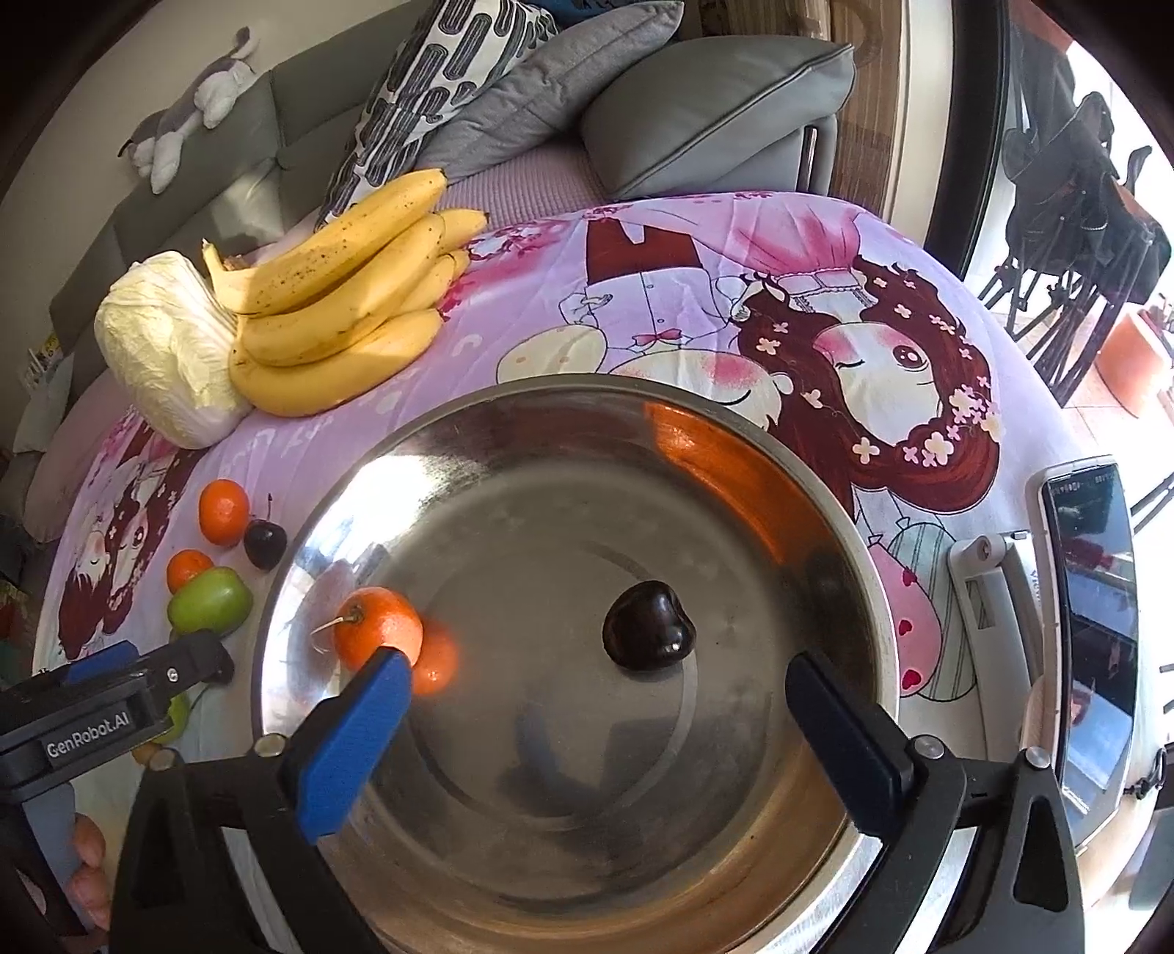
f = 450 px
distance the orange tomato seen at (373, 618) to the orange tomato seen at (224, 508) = 15.1 cm.
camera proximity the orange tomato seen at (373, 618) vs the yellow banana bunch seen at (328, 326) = The orange tomato.
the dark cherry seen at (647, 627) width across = 2.9 cm.
